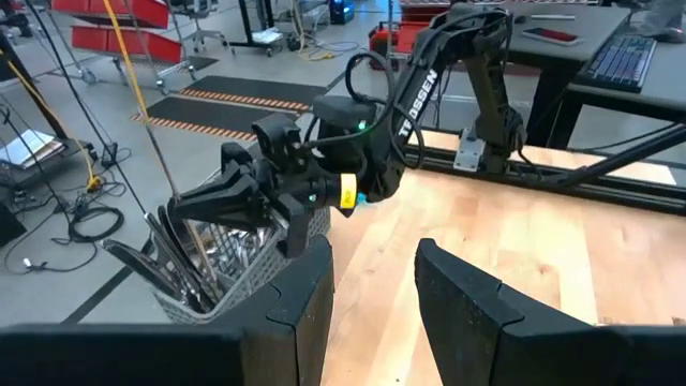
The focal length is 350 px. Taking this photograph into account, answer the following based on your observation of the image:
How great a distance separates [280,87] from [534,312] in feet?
11.534

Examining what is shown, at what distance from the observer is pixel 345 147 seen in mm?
387

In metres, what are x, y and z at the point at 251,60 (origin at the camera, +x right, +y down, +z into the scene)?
(-1.091, -1.572, 4.000)

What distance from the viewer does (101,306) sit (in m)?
1.540

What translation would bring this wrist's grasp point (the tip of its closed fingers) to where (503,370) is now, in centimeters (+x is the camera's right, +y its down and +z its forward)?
(1.7, 1.1, -5.0)

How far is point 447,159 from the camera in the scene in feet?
2.656

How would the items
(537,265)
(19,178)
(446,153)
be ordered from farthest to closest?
(19,178), (446,153), (537,265)

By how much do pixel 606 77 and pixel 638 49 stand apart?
0.276m

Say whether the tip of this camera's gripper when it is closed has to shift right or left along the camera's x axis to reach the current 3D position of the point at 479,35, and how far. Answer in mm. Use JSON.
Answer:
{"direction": "right", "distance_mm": 162}

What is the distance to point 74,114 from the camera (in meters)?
3.039

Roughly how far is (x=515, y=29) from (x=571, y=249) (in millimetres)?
849

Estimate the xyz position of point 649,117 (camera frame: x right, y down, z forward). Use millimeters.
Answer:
(811, -212, 920)

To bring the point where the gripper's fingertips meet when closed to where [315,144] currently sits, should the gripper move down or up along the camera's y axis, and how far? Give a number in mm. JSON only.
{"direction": "up", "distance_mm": 74}

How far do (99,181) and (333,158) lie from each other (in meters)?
2.480

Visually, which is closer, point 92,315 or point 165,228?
point 165,228

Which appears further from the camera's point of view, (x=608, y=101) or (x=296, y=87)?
(x=296, y=87)

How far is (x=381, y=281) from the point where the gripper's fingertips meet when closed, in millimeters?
478

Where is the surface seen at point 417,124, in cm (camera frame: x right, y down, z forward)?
(9.0, -9.1, 43.9)

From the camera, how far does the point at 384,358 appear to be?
46.9 cm

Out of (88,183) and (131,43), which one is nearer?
(88,183)

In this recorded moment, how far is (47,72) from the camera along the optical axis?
3.660m

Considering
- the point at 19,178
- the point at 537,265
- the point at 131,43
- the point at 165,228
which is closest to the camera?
the point at 165,228

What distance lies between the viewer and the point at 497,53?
20.24 inches

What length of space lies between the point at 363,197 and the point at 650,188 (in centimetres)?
61.4

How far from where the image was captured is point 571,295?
0.529 m

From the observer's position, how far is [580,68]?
930mm

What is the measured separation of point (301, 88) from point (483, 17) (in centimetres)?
301.6
